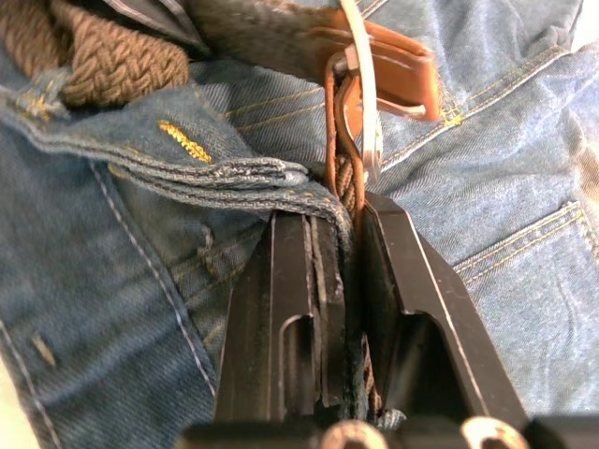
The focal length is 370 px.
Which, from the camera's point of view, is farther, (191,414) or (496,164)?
(496,164)

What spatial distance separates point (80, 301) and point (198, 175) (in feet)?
0.15

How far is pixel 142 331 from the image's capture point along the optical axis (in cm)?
9.4

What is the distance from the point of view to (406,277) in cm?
6.4

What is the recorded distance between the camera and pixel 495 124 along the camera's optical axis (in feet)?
0.65

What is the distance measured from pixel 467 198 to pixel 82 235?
0.15m

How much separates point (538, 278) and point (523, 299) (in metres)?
0.02

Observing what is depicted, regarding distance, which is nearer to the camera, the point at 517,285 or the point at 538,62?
the point at 517,285

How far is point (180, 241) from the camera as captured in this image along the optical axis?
104 millimetres

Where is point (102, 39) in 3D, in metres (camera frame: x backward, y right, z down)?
(-0.101, -0.054, -0.049)

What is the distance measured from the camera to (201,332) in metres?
0.10

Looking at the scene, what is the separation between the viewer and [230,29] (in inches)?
4.75

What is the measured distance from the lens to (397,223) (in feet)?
0.24

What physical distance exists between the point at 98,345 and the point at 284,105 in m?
0.10

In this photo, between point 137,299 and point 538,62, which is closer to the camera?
point 137,299

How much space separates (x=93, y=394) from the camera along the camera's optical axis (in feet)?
0.29

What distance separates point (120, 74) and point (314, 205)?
0.07 metres

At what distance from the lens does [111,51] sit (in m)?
0.10

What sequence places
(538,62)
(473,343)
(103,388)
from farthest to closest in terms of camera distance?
(538,62) > (103,388) > (473,343)

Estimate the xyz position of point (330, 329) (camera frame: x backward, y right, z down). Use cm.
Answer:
(-6.7, 0.6, 2.0)

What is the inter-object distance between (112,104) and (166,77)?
0.060 ft

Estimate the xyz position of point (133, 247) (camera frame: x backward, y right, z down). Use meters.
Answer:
(-0.101, -0.046, 0.008)

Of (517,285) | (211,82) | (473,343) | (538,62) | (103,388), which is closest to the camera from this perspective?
(473,343)
